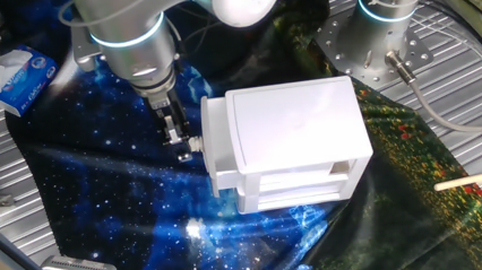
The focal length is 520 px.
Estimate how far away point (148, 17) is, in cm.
65.3
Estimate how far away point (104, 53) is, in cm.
69.4
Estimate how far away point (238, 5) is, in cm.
58.8
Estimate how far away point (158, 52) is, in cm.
70.0
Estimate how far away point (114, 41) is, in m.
0.657
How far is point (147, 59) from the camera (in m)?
0.695
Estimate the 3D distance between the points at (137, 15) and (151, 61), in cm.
7.9
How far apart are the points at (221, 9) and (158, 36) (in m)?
0.135
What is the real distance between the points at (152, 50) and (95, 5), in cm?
10.3
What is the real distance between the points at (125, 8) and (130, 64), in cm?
9.4
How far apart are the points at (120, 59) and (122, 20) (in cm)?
6.9
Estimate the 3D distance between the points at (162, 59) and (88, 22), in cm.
11.2
